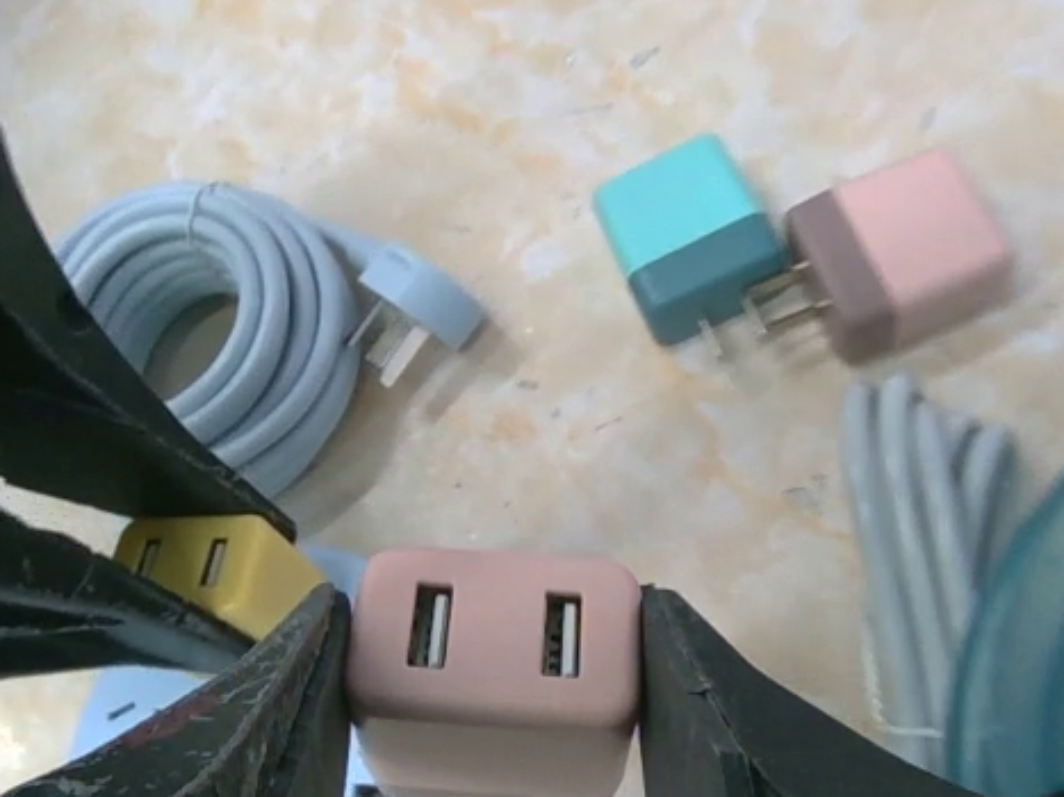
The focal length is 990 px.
Q1. Suppose a cable pulls the pink USB plug at pixel <497, 634> and the teal charger at pixel <680, 212> toward the lens at the same speed. Does the pink USB plug at pixel <497, 634> arrive first?
A) yes
B) no
A1. A)

Q2. Considering only the pink USB plug at pixel <497, 634> and the teal charger at pixel <680, 212>, is the teal charger at pixel <680, 212> in the background or the foreground?
A) the background
B) the foreground
A2. A)

Q3. Which way would a fan aimed from the teal charger at pixel <680, 212> at the yellow plug at pixel <217, 559> push the air, left or right as seen by the camera?
A) left
B) right
A3. A)

Q4. Tap the pink USB plug at pixel <497, 634> on its left side, camera view. Does the pink USB plug at pixel <497, 634> end up farther or closer, relative to the teal charger at pixel <680, 212>?
A) farther
B) closer
A4. B)

Q5. From the camera's view, a person staring at the pink USB plug at pixel <497, 634> hears 'look at the yellow plug at pixel <217, 559>'. Which way do they turn, left or right?
A) left
B) right
A5. A)

